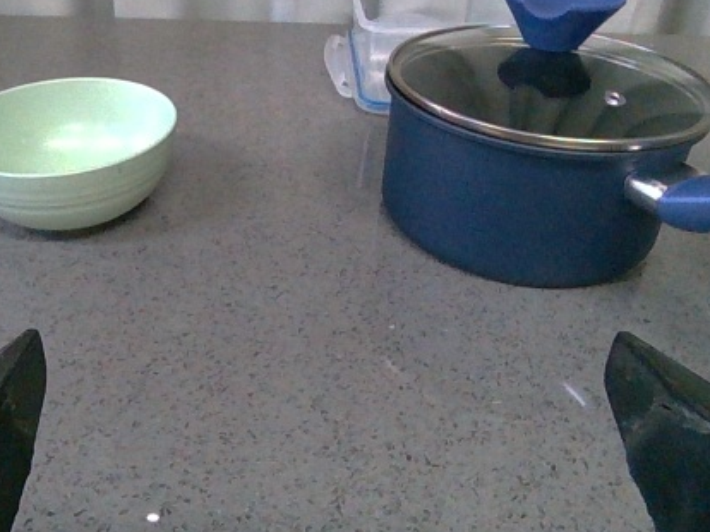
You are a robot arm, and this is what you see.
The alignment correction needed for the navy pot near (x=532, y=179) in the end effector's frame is 12.2 cm to the right and 8.5 cm down.
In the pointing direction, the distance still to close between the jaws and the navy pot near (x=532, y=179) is 20.8 cm.
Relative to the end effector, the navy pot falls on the right.
